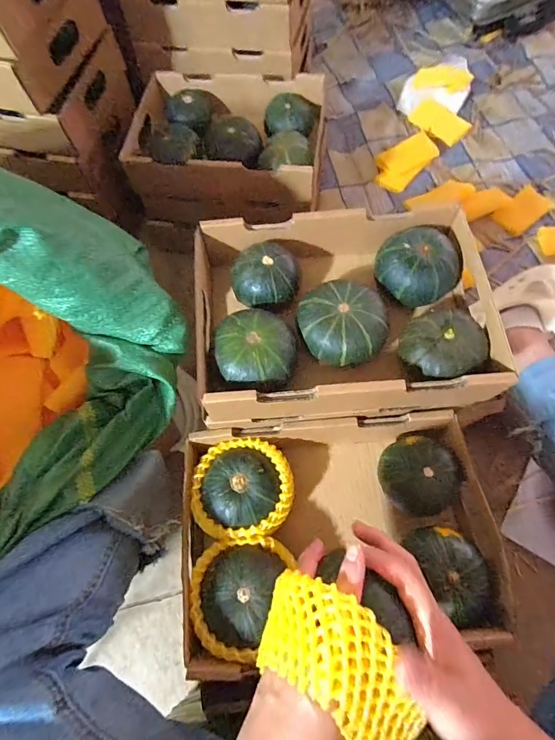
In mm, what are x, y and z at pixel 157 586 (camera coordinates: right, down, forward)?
(-174, 313, 576)

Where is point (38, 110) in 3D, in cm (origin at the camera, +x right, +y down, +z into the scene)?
(-33.9, -36.9, 56.7)

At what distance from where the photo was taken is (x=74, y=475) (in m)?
0.42

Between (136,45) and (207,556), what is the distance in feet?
2.88

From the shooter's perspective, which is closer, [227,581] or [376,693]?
[376,693]

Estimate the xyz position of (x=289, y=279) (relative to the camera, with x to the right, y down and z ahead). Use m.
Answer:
(0.014, -0.101, 0.448)

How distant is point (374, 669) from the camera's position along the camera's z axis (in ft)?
0.79

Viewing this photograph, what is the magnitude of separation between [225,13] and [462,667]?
2.961 feet

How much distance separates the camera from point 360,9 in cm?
104.6

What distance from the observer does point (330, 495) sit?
48.1 centimetres

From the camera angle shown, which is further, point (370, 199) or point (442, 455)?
point (370, 199)

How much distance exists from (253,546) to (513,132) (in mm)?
994

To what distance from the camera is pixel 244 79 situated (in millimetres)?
679

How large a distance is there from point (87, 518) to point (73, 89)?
0.63m

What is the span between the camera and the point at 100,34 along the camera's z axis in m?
0.62

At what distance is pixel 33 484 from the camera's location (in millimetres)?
406

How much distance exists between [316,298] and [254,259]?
0.08 m

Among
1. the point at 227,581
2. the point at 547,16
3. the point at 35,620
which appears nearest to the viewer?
the point at 35,620

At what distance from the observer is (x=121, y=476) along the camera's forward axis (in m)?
0.44

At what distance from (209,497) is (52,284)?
0.26m

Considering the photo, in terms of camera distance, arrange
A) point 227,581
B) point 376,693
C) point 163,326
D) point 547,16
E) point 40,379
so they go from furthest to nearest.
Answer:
point 547,16
point 40,379
point 163,326
point 227,581
point 376,693

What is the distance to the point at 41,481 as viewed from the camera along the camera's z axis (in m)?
0.41

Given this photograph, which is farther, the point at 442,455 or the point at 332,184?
the point at 332,184
